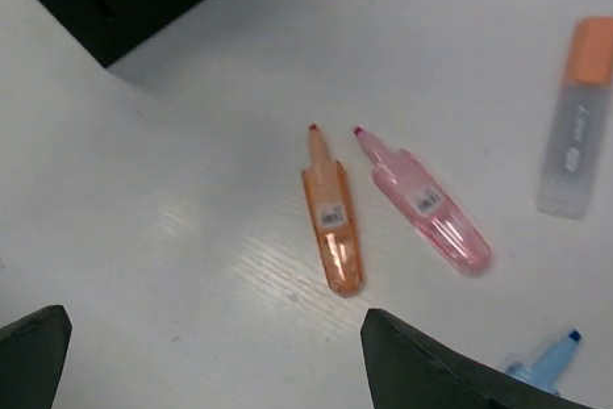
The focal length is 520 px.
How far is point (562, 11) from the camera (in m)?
0.311
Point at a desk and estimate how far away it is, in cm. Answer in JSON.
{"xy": [129, 205], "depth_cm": 37.8}
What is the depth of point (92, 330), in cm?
36.3
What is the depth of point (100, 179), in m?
0.392
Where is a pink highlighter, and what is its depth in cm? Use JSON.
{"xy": [425, 205], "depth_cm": 29.8}
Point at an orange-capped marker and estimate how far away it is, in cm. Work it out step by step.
Location: (576, 120)
Edges: (559, 216), (602, 16)
Span in the image = √((602 − 559)² + (216 − 16)²) = 205 px
Actual span ≈ 11.6 cm
Depth = focal length × actual span ÷ span in the image = 520 × 11.6 ÷ 205 = 29.4 cm
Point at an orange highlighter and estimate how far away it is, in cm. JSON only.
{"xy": [333, 225], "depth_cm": 31.3}
